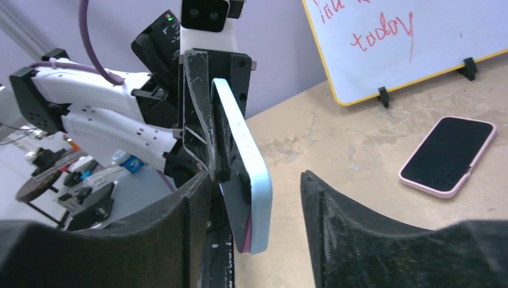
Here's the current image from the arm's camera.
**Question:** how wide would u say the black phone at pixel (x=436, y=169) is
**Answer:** Side to side, the width of the black phone at pixel (x=436, y=169) is about 8.1 centimeters.

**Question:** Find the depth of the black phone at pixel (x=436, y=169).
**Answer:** Looking through the camera, the black phone at pixel (x=436, y=169) is about 37.3 centimeters away.

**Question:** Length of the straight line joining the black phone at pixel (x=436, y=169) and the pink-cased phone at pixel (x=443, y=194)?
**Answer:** Measured in 3D, the distance from the black phone at pixel (x=436, y=169) to the pink-cased phone at pixel (x=443, y=194) is 4.2 centimeters.

